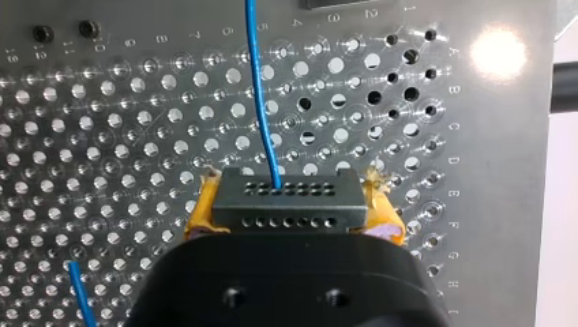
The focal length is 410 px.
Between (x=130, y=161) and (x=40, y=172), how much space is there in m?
0.066

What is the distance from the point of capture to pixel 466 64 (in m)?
0.218

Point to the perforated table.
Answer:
(122,135)

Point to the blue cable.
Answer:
[262,101]

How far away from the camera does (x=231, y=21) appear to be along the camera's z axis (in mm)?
230

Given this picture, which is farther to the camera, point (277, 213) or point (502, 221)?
point (502, 221)

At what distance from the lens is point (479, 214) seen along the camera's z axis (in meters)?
0.240

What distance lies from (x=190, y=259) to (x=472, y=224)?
0.206 metres

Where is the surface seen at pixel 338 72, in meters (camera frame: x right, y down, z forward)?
(0.029, -0.053, 0.229)

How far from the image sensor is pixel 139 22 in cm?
23.8

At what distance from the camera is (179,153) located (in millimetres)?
257

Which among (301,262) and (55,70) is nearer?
(301,262)

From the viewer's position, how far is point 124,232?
279 millimetres

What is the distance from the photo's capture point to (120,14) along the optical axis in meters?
0.238

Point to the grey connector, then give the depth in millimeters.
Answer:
(282,202), 115 millimeters

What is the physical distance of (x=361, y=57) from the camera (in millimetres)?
225

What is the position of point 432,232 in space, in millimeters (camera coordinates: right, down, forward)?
(88, 39, 247)

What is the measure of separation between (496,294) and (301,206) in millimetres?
199

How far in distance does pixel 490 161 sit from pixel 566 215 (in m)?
0.084

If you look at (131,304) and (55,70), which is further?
(131,304)
